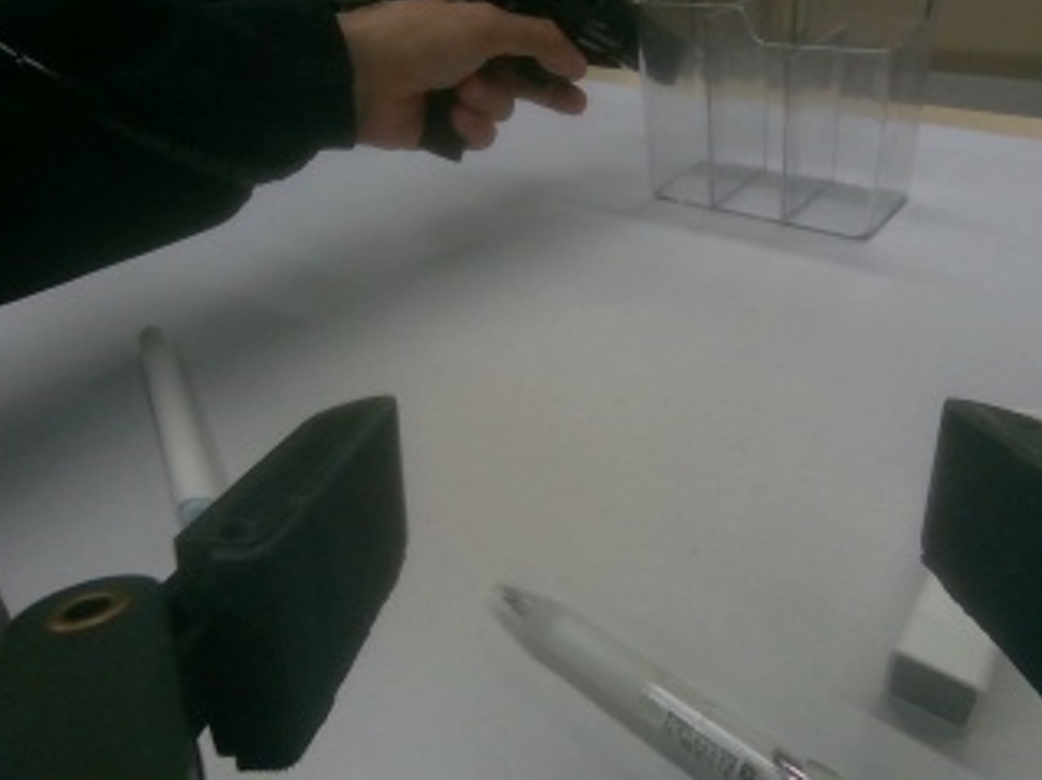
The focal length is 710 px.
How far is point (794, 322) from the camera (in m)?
0.294
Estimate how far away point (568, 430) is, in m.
0.259
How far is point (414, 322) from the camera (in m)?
0.329
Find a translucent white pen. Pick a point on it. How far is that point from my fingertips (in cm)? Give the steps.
Where the fingertips would meet: pixel (654, 442), depth ≈ 11.2 cm
Translucent white pen: pixel (643, 689), depth ≈ 17.9 cm
Ahead = object depth - fingertip depth = 17.9 - 11.2 = 6.7 cm
Right of the fingertips ≈ 0.3 cm
Down from the fingertips ≈ 6.7 cm
Straight-line distance = sqrt(ahead^2 + right^2 + down^2) = sqrt(6.7^2 + 0.3^2 + 6.7^2) = 9.5 cm
